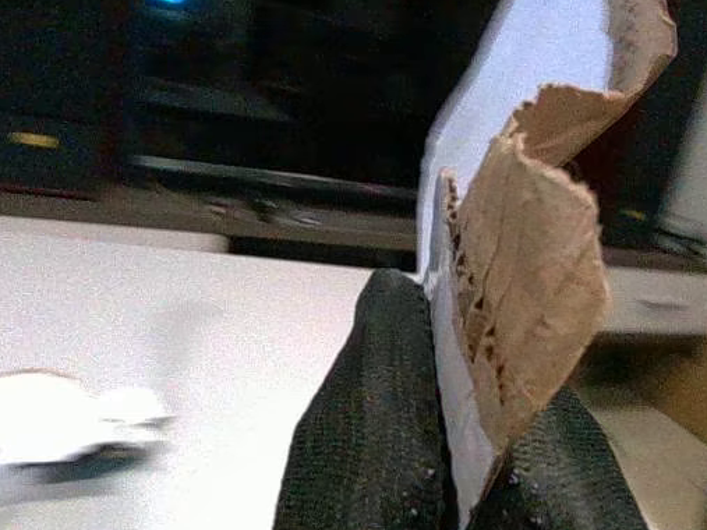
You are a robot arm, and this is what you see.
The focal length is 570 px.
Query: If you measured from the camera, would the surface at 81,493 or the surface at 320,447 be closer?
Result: surface at 320,447
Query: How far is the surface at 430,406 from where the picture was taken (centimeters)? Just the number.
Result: 6.4
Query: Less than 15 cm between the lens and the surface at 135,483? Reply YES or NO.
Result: NO.
